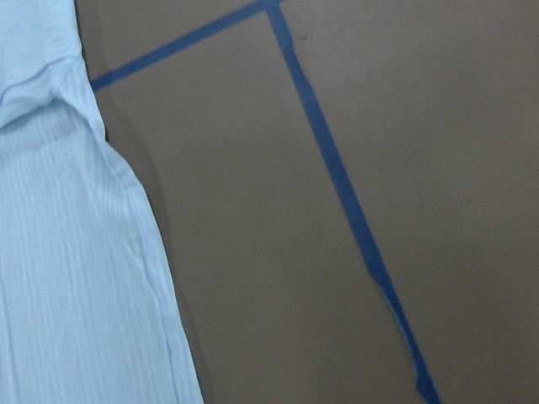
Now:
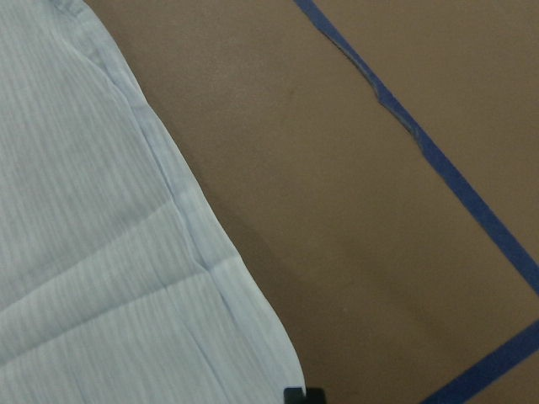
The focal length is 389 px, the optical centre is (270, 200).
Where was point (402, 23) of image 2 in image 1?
[469, 289]
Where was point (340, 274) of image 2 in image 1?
out of view
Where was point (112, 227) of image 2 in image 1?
out of view
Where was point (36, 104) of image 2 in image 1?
[83, 279]
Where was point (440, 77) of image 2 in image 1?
[495, 379]
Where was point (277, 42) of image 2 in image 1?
[318, 272]
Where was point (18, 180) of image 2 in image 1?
[62, 357]
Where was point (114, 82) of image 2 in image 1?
[151, 278]
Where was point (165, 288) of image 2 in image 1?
out of view
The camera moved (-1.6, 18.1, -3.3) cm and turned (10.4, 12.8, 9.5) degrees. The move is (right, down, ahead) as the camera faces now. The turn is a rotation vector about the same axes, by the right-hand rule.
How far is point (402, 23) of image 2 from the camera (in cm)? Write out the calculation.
In image 1: (469, 289)
Lens distortion: small
Corrected for the turn = (469, 289) rotated by (-10.4, -12.8, -9.5) degrees = (393, 329)
Parallax in y = 329 − 23 = 306 px
Pixels from centre = 329 − 200 = 129 px
Depth = (focal length × move down − pixels from centre × move ahead) ÷ parallax = (389 × 18.1 − 129 × (-3.3)) ÷ 306 = (7040.9 − (-425.7)) ÷ 306 = 7466.6 ÷ 306 = 24.4 cm
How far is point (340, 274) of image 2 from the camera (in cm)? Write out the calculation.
In image 1: out of view, so can't triangulate
Estimated depth ≈ 19.7 cm
